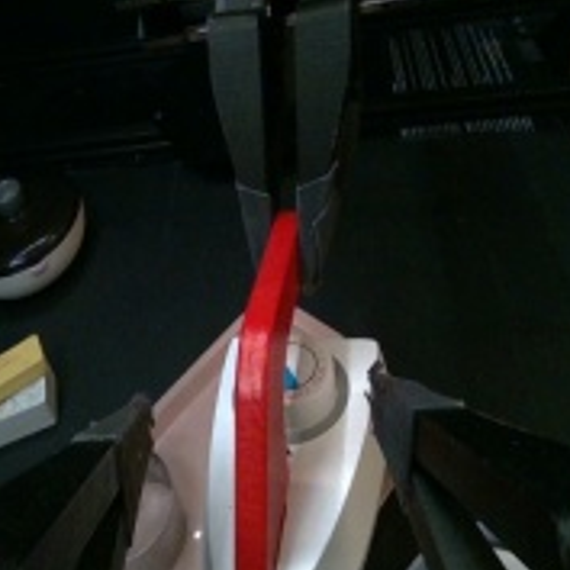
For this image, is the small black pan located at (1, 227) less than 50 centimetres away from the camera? Yes
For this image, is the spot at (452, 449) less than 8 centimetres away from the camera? No
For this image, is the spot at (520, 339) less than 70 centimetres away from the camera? Yes
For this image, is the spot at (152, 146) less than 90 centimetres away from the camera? Yes
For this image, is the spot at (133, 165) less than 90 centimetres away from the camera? Yes
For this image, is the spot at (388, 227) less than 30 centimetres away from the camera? No
